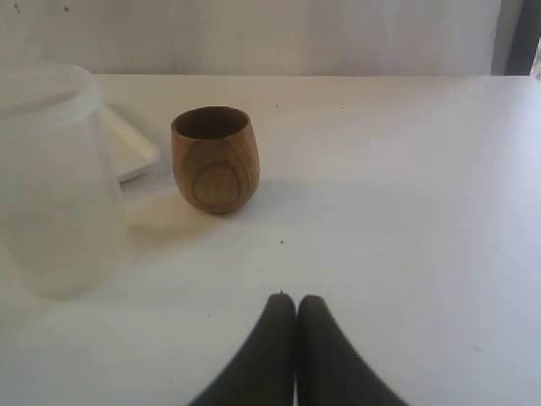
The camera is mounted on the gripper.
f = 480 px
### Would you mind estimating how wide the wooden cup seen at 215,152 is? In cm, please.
~7.6 centimeters

